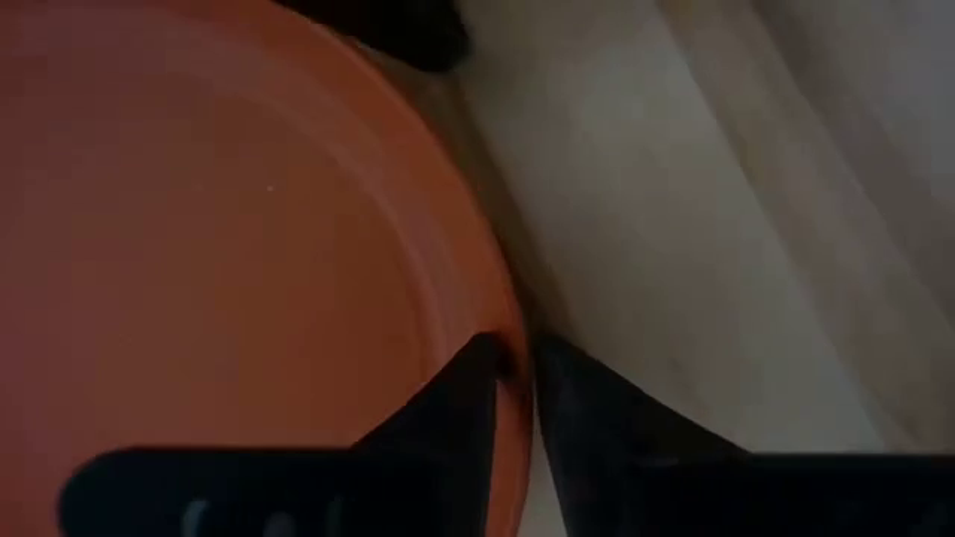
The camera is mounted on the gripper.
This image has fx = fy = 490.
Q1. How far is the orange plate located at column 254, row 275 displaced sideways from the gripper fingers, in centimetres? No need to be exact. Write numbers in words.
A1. left by seven centimetres

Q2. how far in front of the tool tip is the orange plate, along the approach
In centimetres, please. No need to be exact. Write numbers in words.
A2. two centimetres

